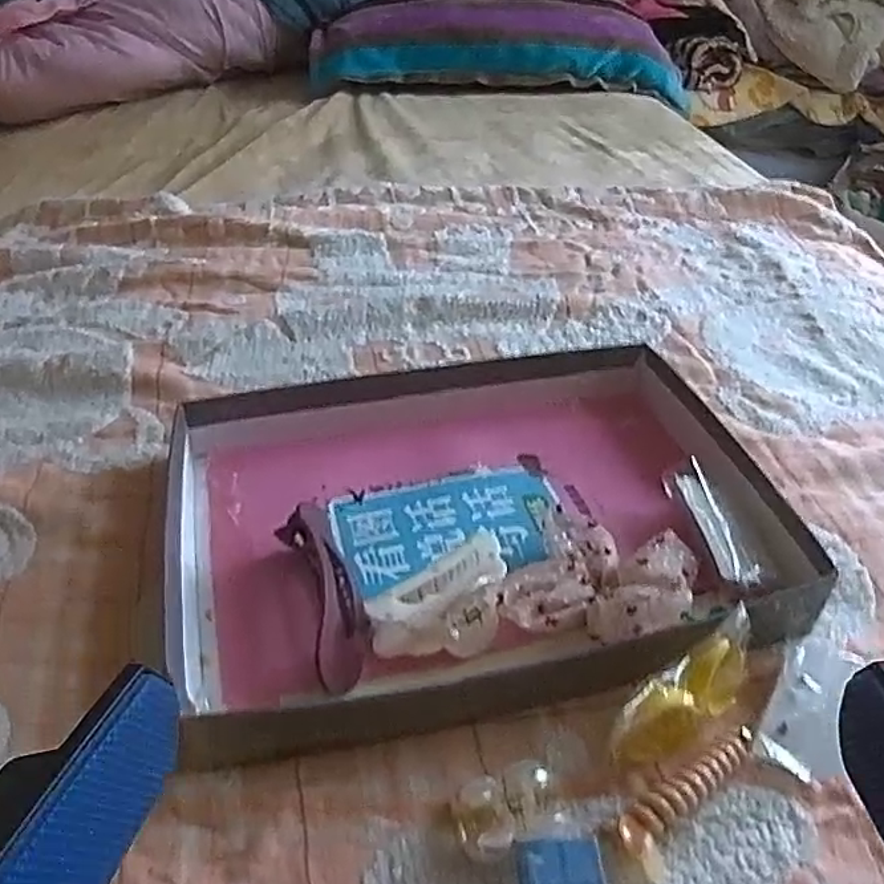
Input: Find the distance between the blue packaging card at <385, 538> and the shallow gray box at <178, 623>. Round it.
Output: About 5 inches, straight-line.
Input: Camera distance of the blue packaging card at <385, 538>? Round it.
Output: Maybe 17 inches.
